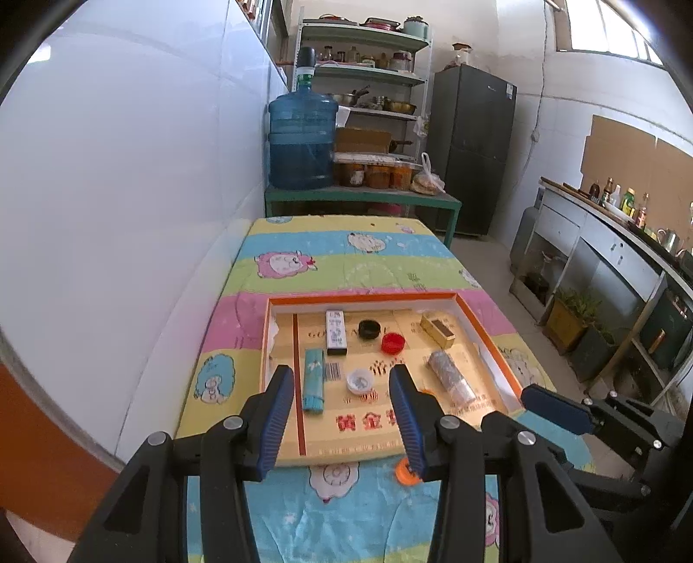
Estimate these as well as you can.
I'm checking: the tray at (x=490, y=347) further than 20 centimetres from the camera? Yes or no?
Yes.
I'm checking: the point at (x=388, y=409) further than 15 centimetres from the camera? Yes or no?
Yes.
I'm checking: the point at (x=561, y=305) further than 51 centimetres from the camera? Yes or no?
Yes.
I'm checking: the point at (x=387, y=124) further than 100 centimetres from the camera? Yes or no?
Yes.
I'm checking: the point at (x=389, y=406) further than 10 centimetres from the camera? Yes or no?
Yes.
